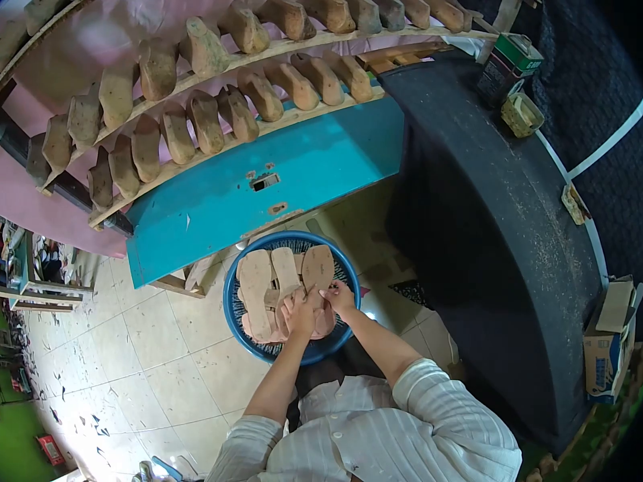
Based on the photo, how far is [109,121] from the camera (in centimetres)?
24.6

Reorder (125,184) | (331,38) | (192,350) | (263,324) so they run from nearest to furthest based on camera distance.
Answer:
(331,38) → (125,184) → (263,324) → (192,350)

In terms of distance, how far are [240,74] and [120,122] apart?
0.38 m

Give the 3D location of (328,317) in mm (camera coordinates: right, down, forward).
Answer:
(22, 204, 648)

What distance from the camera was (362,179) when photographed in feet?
2.50

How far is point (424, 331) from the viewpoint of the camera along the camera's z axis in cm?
120.4

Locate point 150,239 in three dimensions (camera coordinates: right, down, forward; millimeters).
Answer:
(-557, -6, 676)

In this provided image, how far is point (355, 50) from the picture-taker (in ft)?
2.80

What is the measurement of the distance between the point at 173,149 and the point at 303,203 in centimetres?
40.4

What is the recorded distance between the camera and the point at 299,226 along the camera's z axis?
132.3 cm

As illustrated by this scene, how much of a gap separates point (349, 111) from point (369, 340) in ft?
2.40

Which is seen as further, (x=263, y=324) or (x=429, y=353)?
(x=429, y=353)

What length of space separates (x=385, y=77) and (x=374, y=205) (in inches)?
35.22

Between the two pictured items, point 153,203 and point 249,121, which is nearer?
point 249,121

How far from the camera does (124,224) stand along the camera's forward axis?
2.101ft

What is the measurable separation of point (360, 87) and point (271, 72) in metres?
0.23

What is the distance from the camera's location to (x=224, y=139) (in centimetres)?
49.0

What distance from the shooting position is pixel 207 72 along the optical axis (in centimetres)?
28.3

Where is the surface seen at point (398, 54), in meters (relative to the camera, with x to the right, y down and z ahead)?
(0.246, -0.550, 0.560)

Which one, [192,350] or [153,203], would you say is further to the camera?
[192,350]

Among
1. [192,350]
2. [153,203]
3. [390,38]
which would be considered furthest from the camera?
[192,350]

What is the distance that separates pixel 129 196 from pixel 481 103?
103.5 cm

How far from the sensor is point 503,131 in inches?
22.41
